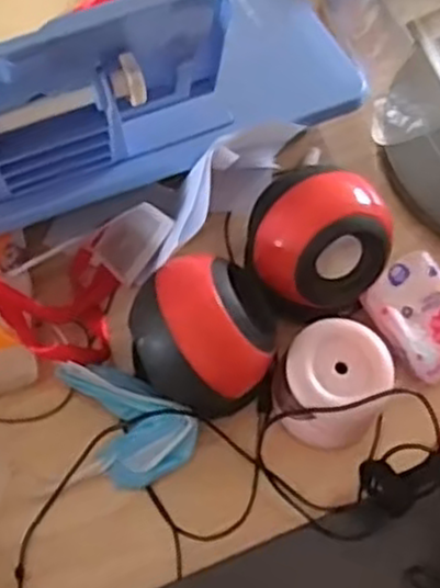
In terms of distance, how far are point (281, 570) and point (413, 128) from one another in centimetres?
34.9

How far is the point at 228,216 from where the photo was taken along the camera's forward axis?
25.11 inches

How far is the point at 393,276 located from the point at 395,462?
0.446 ft

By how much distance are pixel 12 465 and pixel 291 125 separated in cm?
30.8

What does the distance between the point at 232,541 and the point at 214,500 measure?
27mm

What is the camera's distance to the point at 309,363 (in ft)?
1.706

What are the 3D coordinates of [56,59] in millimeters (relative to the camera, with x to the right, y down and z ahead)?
(-94, -134, 449)

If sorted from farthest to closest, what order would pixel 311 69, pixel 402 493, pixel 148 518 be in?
1. pixel 311 69
2. pixel 148 518
3. pixel 402 493

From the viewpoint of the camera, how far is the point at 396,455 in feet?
1.659

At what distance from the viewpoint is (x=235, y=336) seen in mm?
522

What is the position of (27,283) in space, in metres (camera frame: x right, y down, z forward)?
(-0.143, -0.008, 0.596)

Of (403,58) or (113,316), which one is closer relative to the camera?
(113,316)

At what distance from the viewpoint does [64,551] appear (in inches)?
21.48

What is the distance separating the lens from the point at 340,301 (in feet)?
1.870

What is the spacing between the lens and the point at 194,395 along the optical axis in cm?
53.0

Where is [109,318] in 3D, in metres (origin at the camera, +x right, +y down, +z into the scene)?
(-0.083, 0.018, 0.605)

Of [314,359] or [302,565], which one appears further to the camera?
[302,565]

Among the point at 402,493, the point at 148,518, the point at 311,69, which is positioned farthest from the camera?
the point at 311,69

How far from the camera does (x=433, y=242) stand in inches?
24.99

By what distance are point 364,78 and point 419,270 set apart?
148mm

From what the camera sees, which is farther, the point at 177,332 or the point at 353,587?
the point at 353,587

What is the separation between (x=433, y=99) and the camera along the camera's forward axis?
664mm

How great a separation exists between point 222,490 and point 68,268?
199 mm
